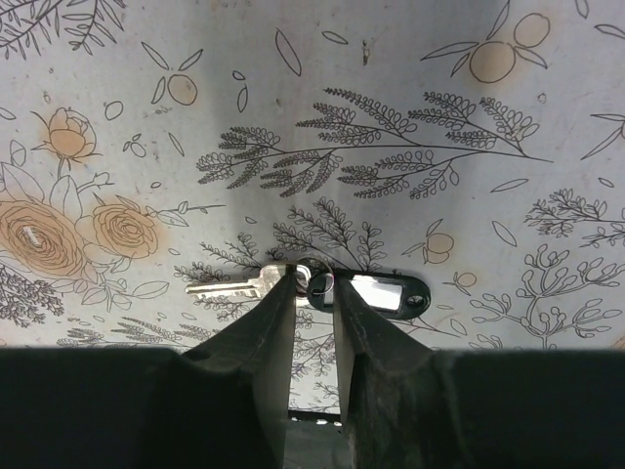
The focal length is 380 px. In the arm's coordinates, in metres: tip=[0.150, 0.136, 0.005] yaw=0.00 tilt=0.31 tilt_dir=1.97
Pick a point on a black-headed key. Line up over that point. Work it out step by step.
Black-headed key: at (386, 293)
Where the gripper would land: (314, 285)
Offset right in the image ≈ 0.028 m
Offset up in the image ≈ -0.002 m
Image right, in the arm's axes = (cos(yaw), sin(yaw)) = (cos(0.00), sin(0.00)) = (1.000, 0.000)
Image up, in the arm's axes = (-sin(yaw), cos(yaw)) = (0.000, 1.000)
Move = offset right * image right + offset up * image up = 0.028 * (1.000, 0.000) + (-0.002) * (0.000, 1.000) = (0.028, -0.002) m
New position = tip + move = (0.150, 0.136) + (0.028, -0.002) = (0.178, 0.134) m
Distance to move = sqrt(0.028^2 + (-0.002)^2) = 0.028 m
Lined up to begin with (within 0.02 m)? 0.028 >= 0.02, so no
